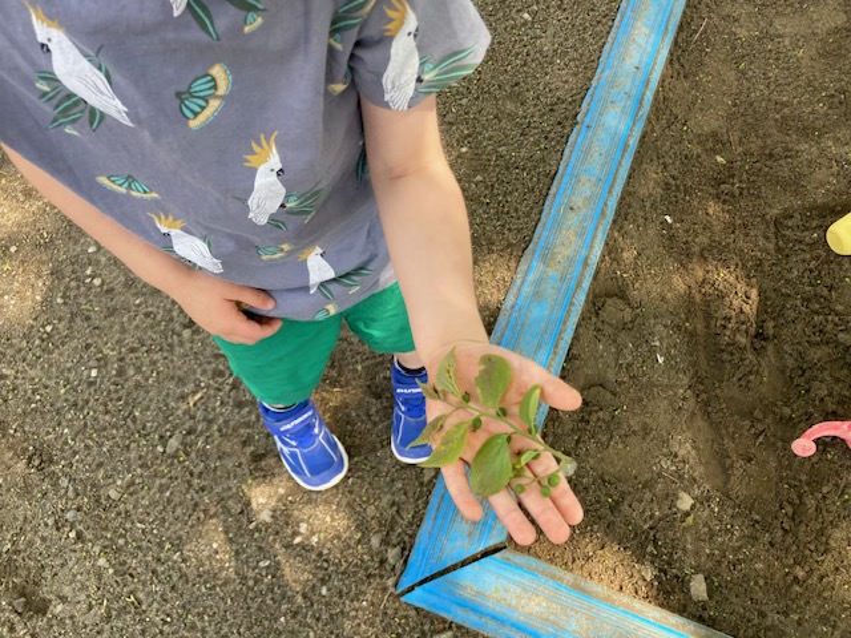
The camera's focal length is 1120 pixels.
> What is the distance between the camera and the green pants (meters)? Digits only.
1.30
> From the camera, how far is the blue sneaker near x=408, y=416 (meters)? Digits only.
1.51
